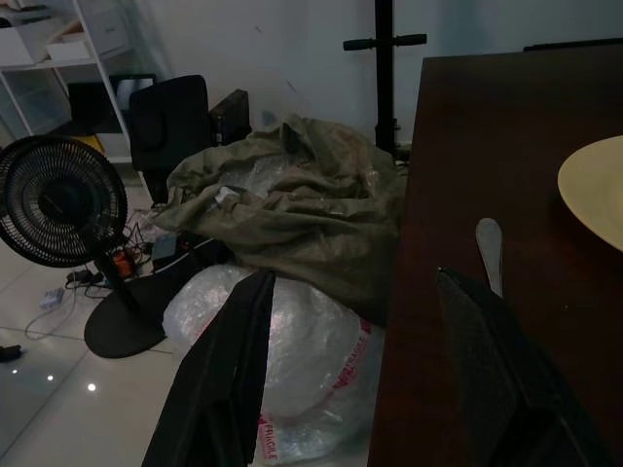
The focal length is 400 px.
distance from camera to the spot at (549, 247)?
24.4 centimetres or so.
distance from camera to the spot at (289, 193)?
85.5 centimetres or so.
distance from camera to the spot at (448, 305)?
9.8 centimetres or so.
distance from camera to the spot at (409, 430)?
16.2 centimetres or so.
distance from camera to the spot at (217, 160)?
100.7 centimetres or so.
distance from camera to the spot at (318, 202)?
82.1 centimetres or so.
